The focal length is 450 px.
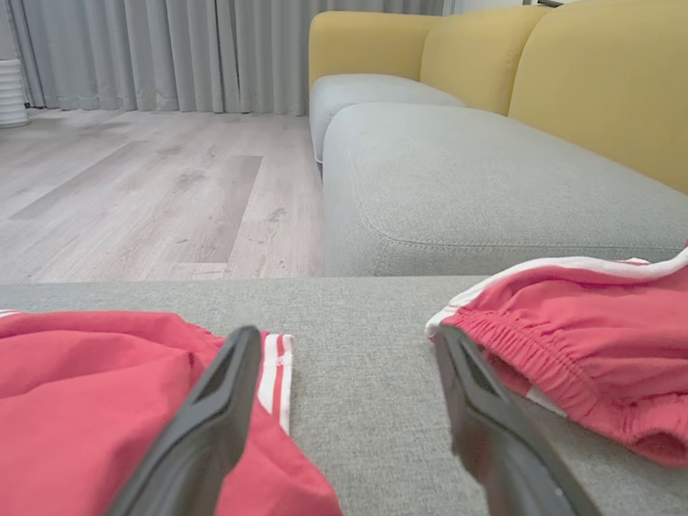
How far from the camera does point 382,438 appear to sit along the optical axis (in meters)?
0.181

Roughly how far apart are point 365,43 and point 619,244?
231.2cm

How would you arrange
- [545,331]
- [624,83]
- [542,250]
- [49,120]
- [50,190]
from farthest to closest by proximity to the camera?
[49,120] → [50,190] → [624,83] → [542,250] → [545,331]

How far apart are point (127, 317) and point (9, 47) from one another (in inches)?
150.92

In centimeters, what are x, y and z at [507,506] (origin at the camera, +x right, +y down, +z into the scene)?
(2.6, 3.9, 6.6)

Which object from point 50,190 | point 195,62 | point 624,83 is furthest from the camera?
point 195,62

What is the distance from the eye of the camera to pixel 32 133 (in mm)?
2482

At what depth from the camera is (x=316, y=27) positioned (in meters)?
2.576

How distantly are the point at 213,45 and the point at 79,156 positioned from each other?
1.543 meters

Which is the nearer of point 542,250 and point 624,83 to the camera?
point 542,250

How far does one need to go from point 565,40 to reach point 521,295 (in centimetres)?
125.7

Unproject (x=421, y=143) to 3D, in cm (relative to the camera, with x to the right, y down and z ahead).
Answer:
(14.1, -20.6, 83.6)

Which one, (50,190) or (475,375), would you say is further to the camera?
(50,190)

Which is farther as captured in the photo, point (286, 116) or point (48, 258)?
point (286, 116)

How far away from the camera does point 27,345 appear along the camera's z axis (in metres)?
0.167

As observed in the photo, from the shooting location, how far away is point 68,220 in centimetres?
138.6

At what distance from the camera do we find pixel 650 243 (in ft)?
1.766

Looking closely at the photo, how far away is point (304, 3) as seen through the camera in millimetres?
3175

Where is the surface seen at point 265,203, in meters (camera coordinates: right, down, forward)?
(-0.277, -0.191, 1.611)

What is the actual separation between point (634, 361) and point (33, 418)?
0.211 m

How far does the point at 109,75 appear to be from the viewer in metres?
3.215

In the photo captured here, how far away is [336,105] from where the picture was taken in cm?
163.5

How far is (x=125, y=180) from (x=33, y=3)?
217.3 cm
